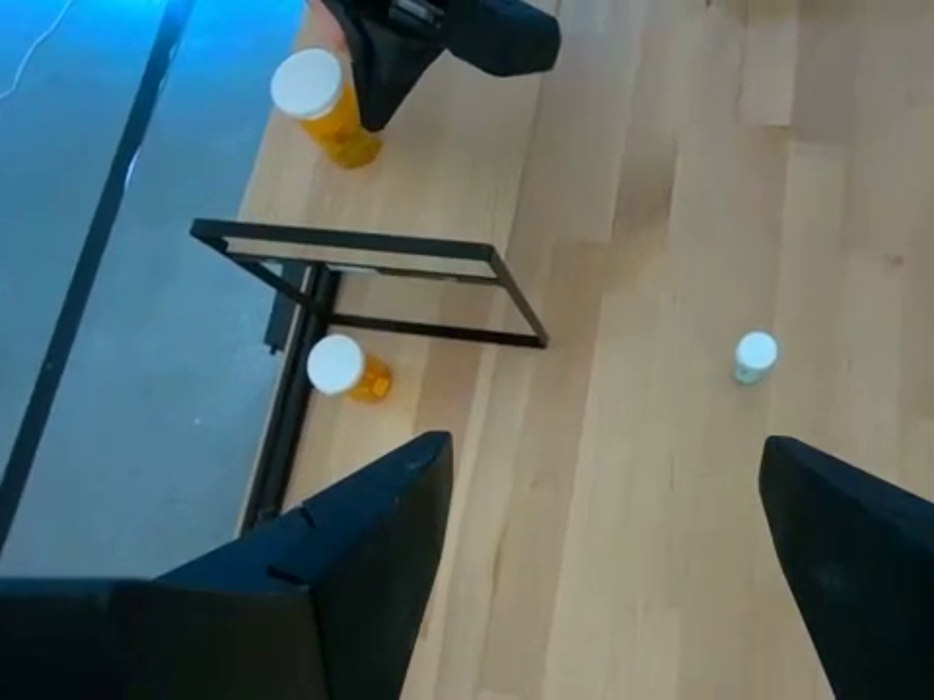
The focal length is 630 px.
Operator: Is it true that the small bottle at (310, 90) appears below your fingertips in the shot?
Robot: no
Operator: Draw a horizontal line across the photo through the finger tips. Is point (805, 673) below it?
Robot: yes
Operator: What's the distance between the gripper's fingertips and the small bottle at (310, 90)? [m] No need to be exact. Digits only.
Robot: 0.36
